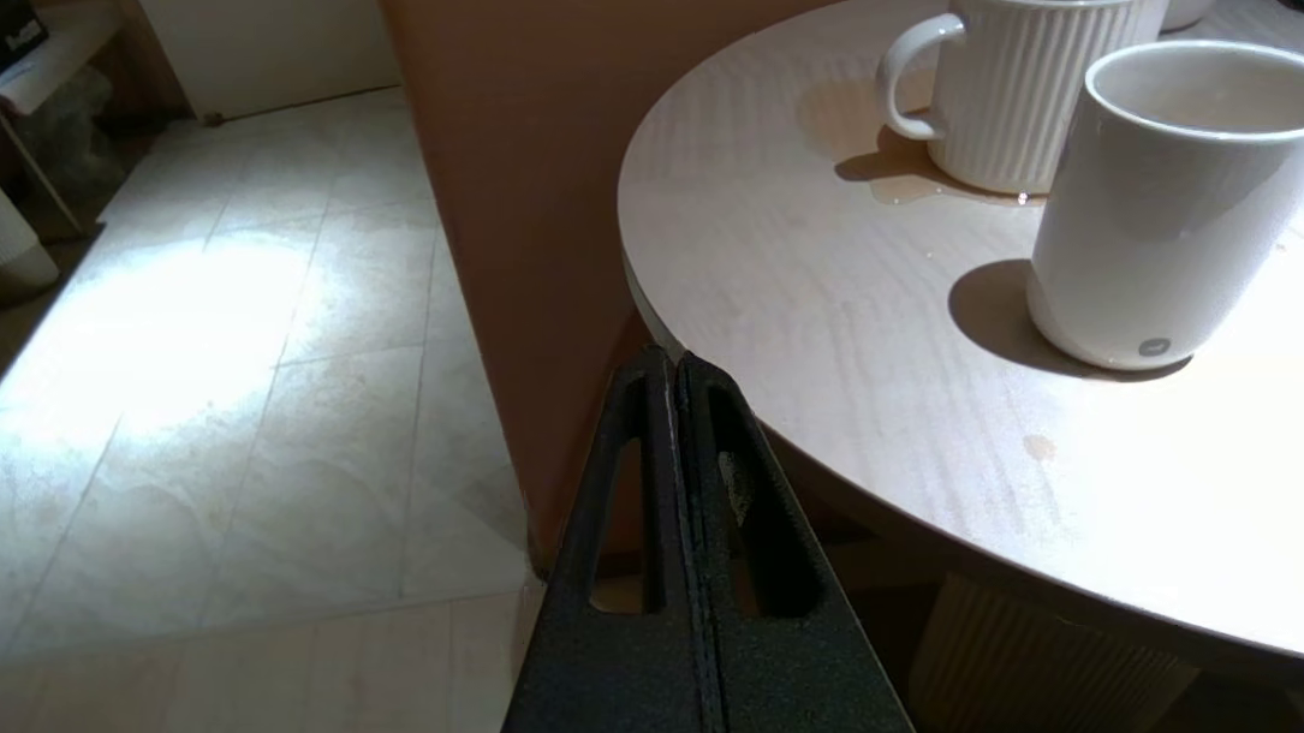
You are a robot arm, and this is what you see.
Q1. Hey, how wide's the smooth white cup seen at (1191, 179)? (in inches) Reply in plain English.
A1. The real-world width of the smooth white cup seen at (1191, 179) is close to 3 inches.

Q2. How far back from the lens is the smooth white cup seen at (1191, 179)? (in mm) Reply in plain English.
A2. The estimated depth of the smooth white cup seen at (1191, 179) from the camera is 259 millimeters.

